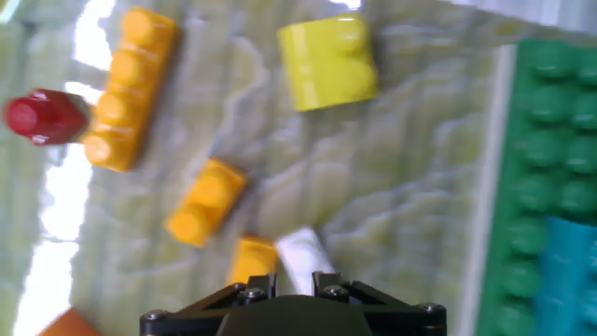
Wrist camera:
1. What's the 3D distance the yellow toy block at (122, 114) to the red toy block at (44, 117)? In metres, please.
0.054 meters
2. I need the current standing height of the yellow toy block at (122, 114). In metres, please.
0.038 meters
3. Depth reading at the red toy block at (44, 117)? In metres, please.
0.303 meters
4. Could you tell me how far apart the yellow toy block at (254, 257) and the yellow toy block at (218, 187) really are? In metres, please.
0.059 meters
